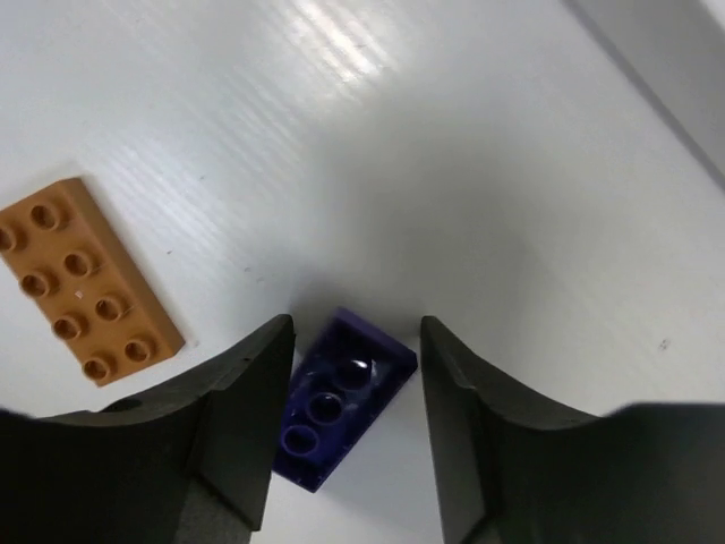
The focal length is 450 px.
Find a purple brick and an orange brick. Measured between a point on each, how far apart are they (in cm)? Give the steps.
Purple brick: pixel (343, 408), depth ≈ 14.4 cm
Orange brick: pixel (82, 283), depth ≈ 13.7 cm
Gap in the image plane ≈ 9.1 cm
Depth gap = 14.4 - 13.7 = 0.7 cm
Total distance = √(gap in the image plane² + depth gap²) = √(9.1² + 0.7²) = 9.1 cm
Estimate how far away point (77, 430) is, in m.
0.043
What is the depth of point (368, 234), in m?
0.139
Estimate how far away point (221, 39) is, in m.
0.122
